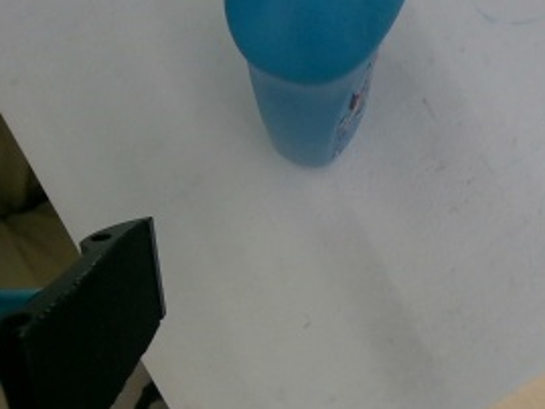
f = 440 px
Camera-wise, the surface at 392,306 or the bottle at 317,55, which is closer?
The bottle at 317,55, I think.
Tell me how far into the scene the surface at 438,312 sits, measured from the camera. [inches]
The surface at 438,312 sits about 10.4 in away.
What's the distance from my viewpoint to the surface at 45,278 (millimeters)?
The depth is 400 mm.
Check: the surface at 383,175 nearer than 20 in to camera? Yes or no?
yes
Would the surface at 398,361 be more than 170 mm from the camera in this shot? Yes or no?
yes
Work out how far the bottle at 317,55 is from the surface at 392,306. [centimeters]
Somewhere around 18.6 cm.
